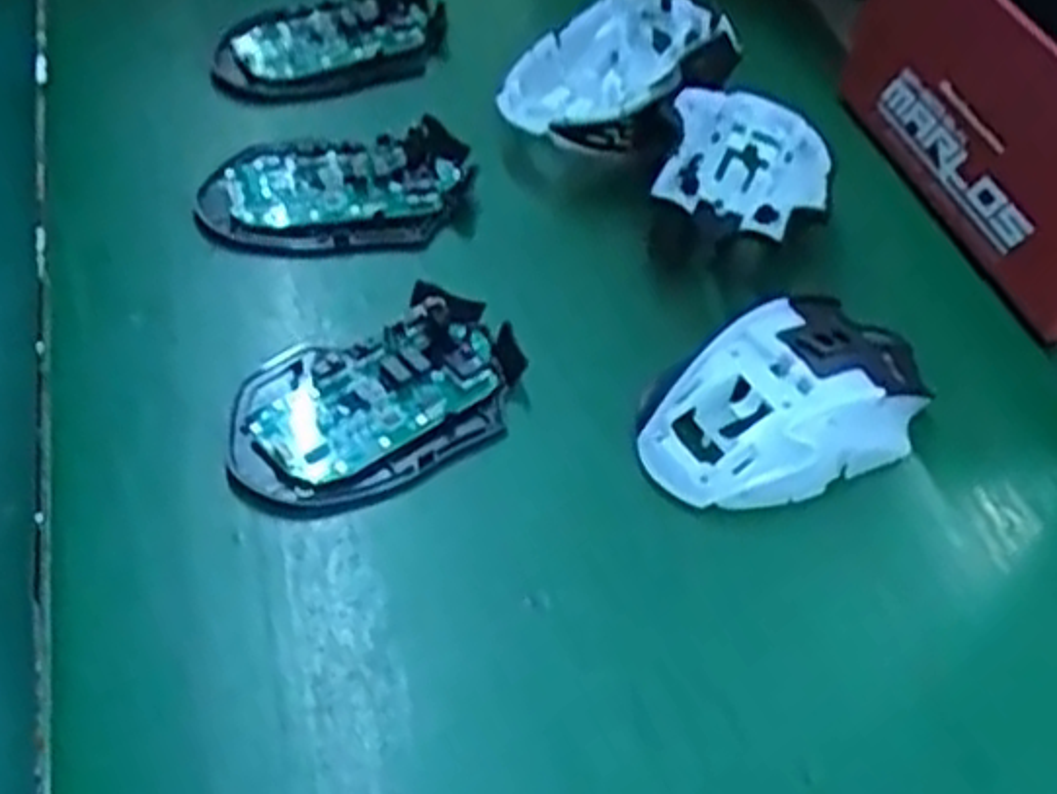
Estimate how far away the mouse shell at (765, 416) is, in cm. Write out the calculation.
Edge pixels: (646, 403), (930, 403)
Real size: about 10.2 cm
Size in the image = 930 - 646 = 284 px
Focal length: about 1190 px
Depth = focal length * real size / size in the image = 1190 * 10.2 / 284 = 42.7 cm
